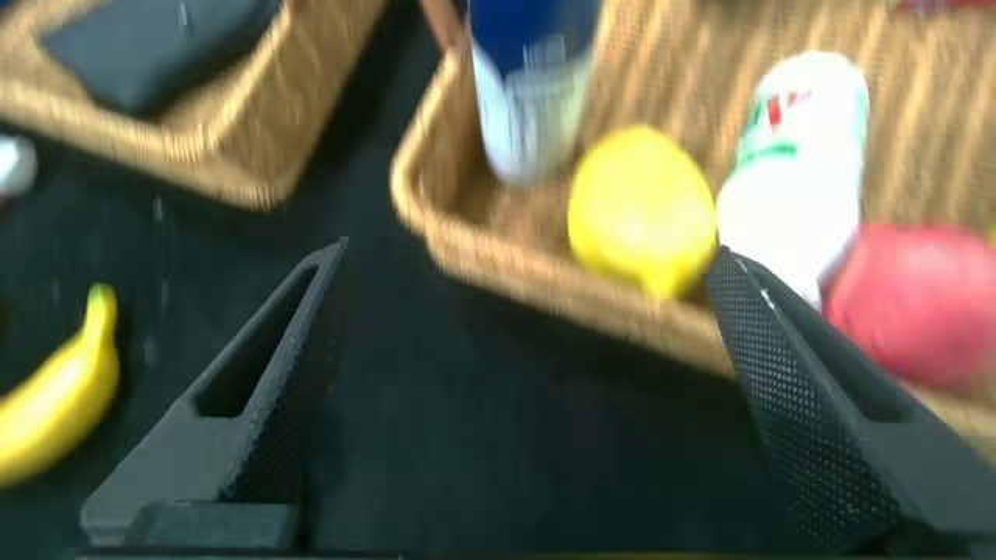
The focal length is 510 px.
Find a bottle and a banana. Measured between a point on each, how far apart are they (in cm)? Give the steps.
Bottle: pixel (534, 33), depth ≈ 18.0 cm
Banana: pixel (53, 409), depth ≈ 26.8 cm
Offset in the image plane ≈ 29.5 cm
Depth offset = 26.8 − 18.0 = 8.8 cm
Total distance = √(offset in the image plane² + depth offset²) = √(29.5² + 8.8²) = 30.8 cm
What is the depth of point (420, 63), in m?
0.32
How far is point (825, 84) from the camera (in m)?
0.22
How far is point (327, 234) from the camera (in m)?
0.30
